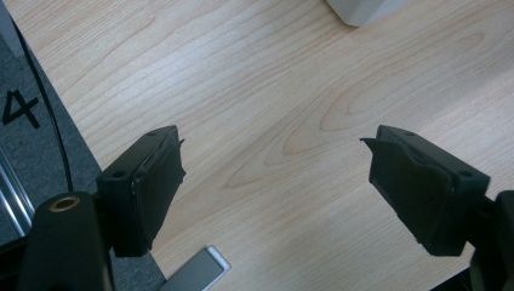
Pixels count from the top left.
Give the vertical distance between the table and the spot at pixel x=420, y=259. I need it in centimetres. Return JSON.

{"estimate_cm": 0.0}

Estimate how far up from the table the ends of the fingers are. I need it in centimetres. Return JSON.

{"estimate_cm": 6.9}

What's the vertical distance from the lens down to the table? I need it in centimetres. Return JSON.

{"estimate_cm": 18.2}

